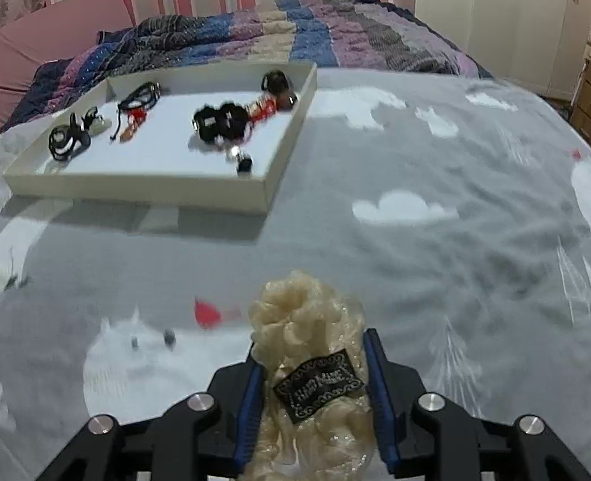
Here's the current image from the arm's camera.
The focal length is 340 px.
Which one's further back, the striped purple-blue quilt at (269, 35) or the cream frilly scrunchie at (308, 418)?
striped purple-blue quilt
Is point (539, 453) at a shallower depth than point (577, 200)? (yes/no)
Yes.
Camera-to-point (281, 154) range, in centimetres? Digits only.
27.1
